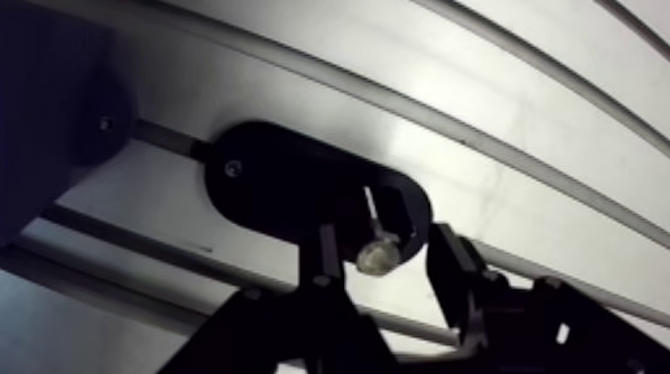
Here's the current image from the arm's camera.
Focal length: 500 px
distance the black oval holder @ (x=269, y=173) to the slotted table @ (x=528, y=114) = 13 cm
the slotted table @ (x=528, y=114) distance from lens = 23 cm
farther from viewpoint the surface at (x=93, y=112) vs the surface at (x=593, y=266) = the surface at (x=593, y=266)
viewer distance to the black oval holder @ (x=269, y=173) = 20 cm
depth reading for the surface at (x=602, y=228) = 26 cm
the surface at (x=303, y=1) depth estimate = 20 cm
